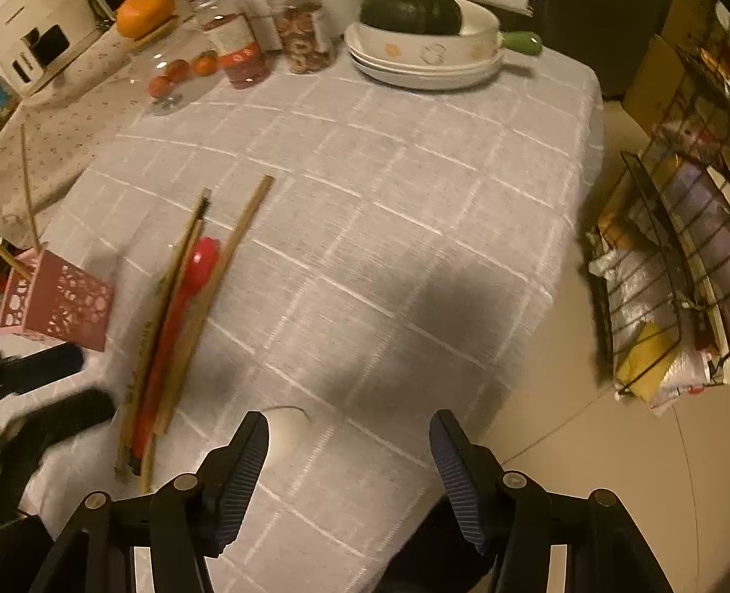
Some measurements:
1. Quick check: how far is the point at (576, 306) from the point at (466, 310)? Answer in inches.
Approximately 14.3 in.
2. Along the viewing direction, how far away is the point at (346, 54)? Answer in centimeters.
Around 33.9 cm.
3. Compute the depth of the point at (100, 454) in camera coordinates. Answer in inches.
8.0 in.
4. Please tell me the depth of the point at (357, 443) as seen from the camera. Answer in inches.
7.5 in.
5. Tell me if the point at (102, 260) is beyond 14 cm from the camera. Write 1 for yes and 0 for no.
1
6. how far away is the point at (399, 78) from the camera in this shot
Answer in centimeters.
Around 27.5 cm.
